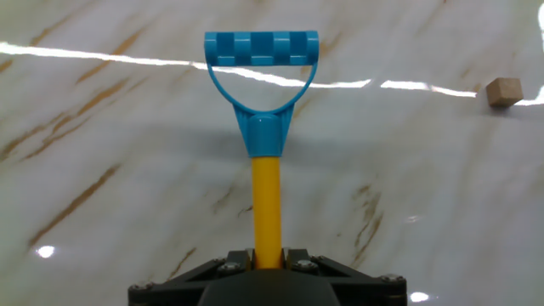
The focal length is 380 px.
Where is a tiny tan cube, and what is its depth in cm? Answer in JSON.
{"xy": [505, 93], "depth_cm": 32.9}
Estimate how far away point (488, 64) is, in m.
0.356
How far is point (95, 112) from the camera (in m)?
0.322
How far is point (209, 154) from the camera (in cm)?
31.7
